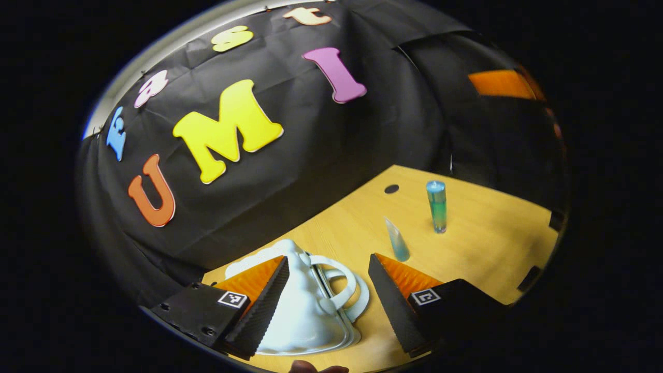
Q1. Find the distance between the point at (198, 137) and the camera. (in cm)
A1. 41.4

Q2. Where in the image can you see the tall green bottle? It may not be in the frame, in which case answer n/a.
A2. (436, 206)

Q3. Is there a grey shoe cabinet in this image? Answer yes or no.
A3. No

Q4. How far does the camera sit from the back cloth wall near (311, 155) (cm)? It may not be in the frame, in which case answer n/a.
A4. 55.5

